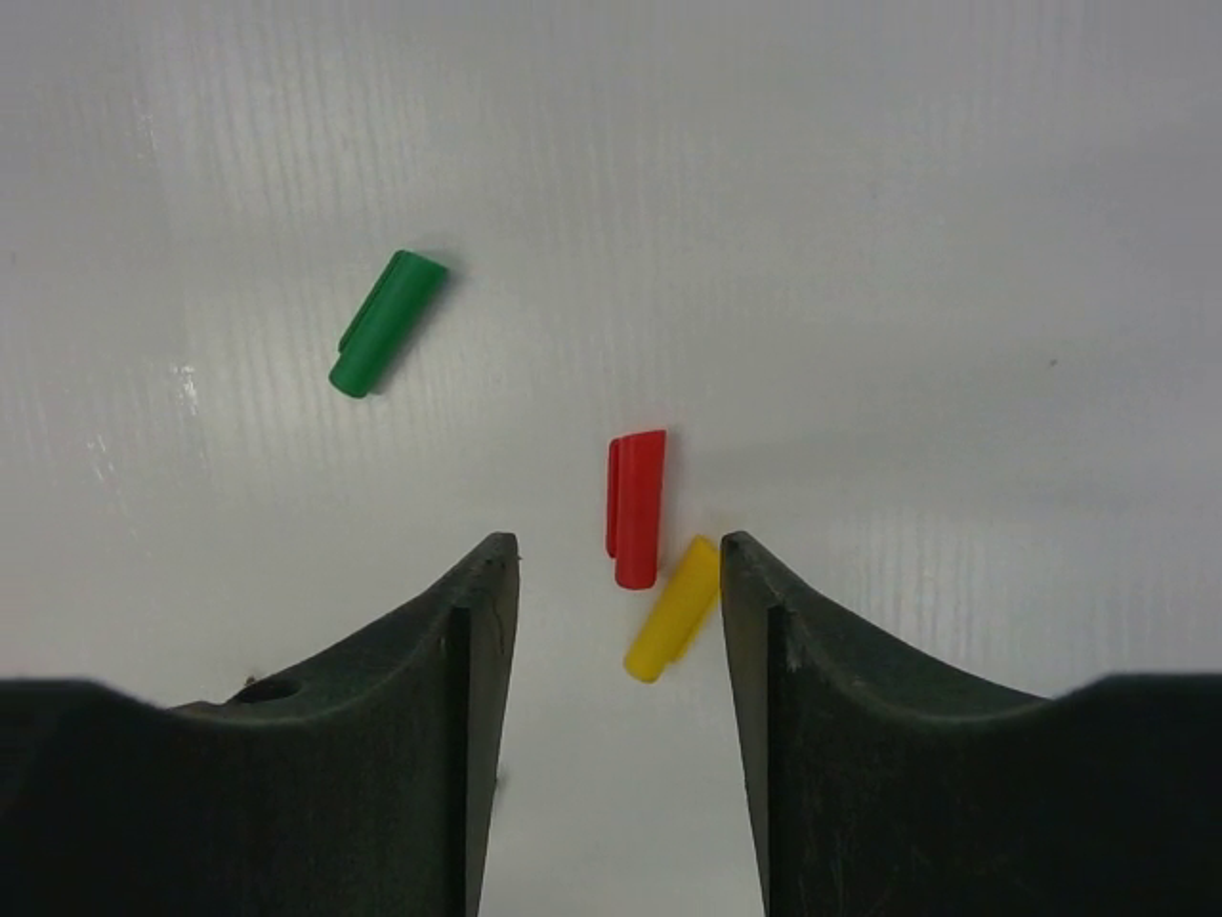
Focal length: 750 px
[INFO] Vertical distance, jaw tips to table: 5.0 centimeters
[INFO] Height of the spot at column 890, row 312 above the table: 0.0 centimeters
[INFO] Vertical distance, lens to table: 19.3 centimeters
